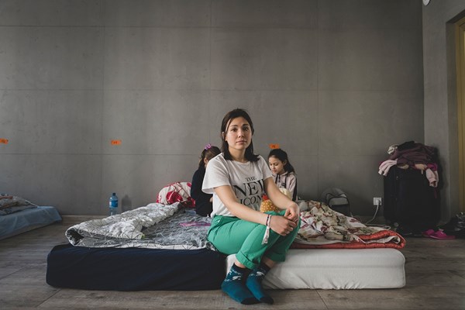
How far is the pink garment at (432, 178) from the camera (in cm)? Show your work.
Opposite edges: (430, 168), (432, 186)
Actual span ≈ 20.3 cm
Apparent span = √((432 − 430)² + (186 − 168)²) = 18 px
Focal length ≈ 330 px
Depth = focal length × actual span / apparent span = 330 × 20.3 / 18 = 372.2 cm
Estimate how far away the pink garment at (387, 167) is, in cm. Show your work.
Opposite edges: (394, 159), (380, 174)
Actual span ≈ 24.6 cm
Apparent span = √((394 − 380)² + (174 − 159)²) = 21 px
Depth = focal length × actual span / apparent span = 330 × 24.6 / 21 = 386.6 cm
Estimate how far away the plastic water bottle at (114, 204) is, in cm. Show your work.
Opposite edges: (113, 192), (113, 215)
Actual span ≈ 28.3 cm
Apparent span = 215 − 192 = 23 px
Depth = focal length × actual span / apparent span = 330 × 28.3 / 23 = 406.0 cm
